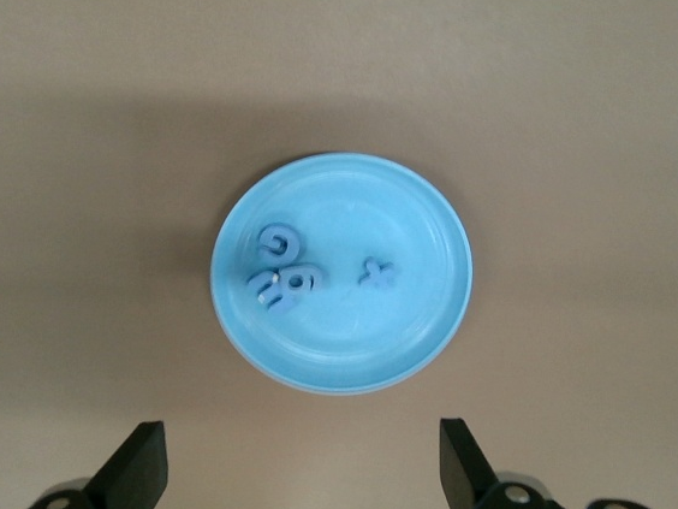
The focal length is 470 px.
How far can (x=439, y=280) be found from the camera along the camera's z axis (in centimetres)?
37.2

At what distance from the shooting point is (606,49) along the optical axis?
323mm

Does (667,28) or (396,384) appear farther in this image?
(396,384)

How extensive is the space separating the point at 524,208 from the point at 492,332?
0.361 ft

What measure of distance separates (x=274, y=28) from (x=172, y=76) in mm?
78

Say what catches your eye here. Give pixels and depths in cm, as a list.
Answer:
- blue plate [427,327]: 38.1 cm

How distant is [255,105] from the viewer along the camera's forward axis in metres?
0.329

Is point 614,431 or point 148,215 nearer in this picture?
point 148,215

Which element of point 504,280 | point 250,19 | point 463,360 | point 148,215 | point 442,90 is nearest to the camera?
point 250,19

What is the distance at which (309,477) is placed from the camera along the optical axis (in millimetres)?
451

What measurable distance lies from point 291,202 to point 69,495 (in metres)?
0.263

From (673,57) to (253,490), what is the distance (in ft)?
1.661

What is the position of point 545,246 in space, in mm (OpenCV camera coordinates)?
(165, -7, 374)

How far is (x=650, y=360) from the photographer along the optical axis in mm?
415

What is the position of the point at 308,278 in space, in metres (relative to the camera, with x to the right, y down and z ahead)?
(-0.024, 0.019, 0.365)

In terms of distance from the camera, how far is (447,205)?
1.091ft

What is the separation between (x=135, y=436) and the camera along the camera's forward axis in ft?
0.439

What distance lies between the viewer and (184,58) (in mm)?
316
